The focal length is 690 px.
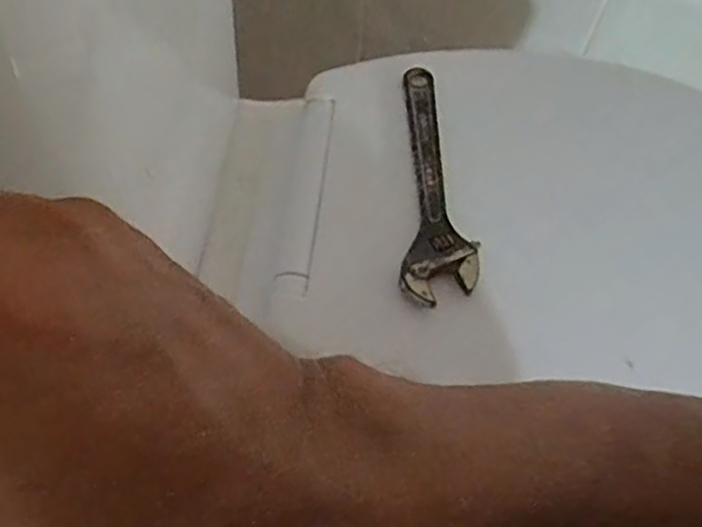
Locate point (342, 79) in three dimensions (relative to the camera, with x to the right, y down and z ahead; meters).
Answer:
(-0.007, -0.133, 0.527)

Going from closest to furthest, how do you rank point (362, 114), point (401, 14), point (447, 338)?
point (447, 338)
point (362, 114)
point (401, 14)

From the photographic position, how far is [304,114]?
0.54 m

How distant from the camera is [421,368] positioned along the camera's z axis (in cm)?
43.5

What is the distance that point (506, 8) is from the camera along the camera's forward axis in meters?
0.75

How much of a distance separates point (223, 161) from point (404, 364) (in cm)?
21.6

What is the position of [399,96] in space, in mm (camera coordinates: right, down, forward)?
(34, -120, 524)

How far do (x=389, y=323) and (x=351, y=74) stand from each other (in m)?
0.20

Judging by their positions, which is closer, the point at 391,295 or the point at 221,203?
the point at 391,295

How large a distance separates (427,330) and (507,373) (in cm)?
5.5

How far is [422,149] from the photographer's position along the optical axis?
0.50 metres

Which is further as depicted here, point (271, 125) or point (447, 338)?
point (271, 125)

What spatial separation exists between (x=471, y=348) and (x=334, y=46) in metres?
0.53

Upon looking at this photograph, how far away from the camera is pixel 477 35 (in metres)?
0.78

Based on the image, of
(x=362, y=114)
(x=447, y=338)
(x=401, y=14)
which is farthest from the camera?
(x=401, y=14)

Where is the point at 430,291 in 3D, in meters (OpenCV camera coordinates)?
(0.048, 0.018, 0.433)

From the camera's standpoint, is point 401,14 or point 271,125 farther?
point 401,14

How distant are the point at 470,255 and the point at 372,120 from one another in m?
0.14

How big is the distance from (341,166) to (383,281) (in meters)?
0.10

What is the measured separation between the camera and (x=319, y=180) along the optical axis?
1.625 feet

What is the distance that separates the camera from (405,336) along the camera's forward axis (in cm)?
44.0

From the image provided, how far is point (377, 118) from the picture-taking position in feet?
1.69

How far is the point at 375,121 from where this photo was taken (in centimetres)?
51.5
